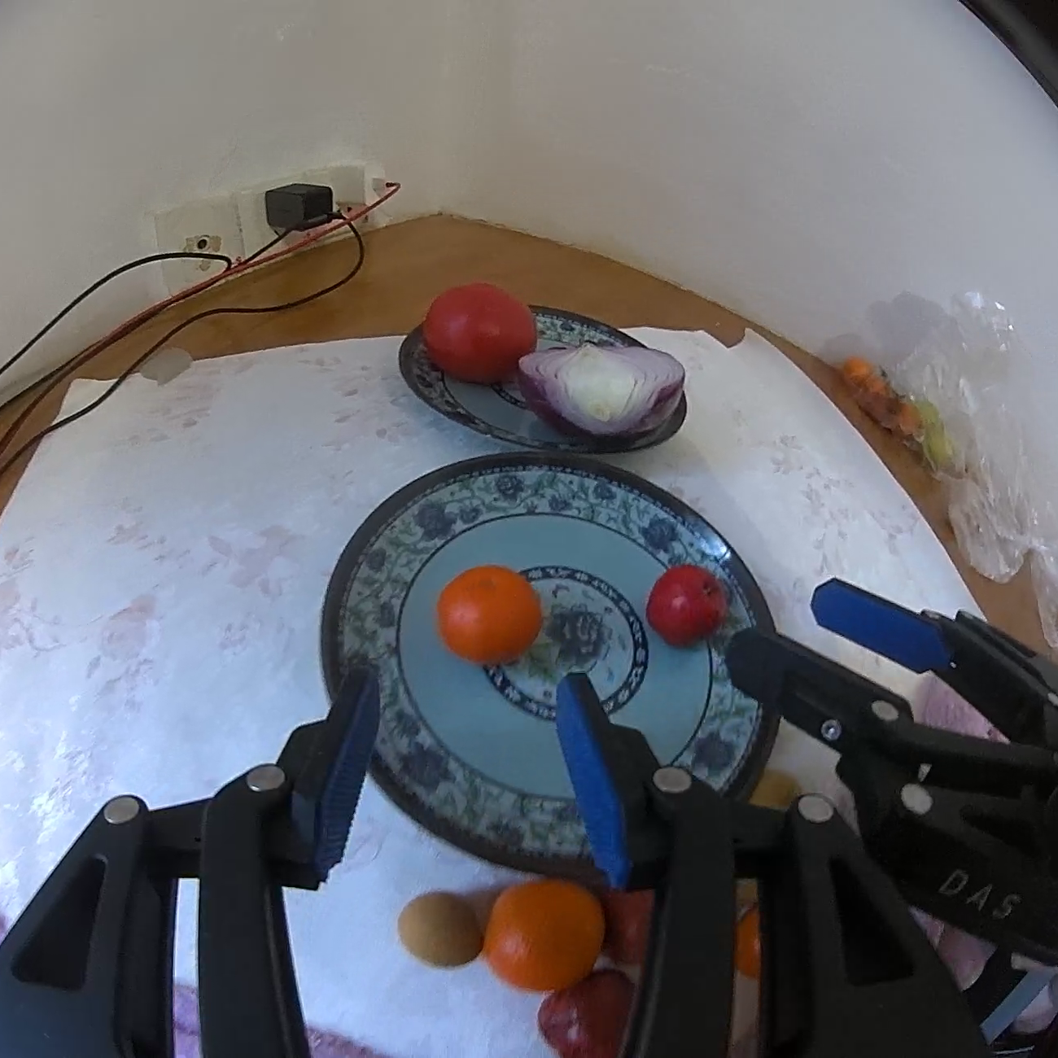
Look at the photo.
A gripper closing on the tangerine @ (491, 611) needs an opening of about 3.5 cm.
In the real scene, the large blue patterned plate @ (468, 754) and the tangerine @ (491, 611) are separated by 4.8 cm, point to point.
